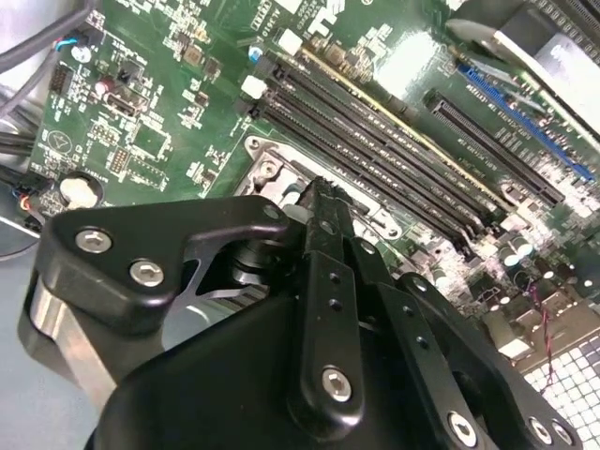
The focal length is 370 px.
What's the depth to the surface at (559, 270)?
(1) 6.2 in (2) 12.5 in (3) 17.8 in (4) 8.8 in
4

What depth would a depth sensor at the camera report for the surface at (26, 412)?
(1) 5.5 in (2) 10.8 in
2

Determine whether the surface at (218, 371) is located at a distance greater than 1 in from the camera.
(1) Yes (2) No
1

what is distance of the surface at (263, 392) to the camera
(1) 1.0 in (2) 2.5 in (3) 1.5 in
2

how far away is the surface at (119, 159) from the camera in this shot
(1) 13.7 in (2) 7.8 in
2

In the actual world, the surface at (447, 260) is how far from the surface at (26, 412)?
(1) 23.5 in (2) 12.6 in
2

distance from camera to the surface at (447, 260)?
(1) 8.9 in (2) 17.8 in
1

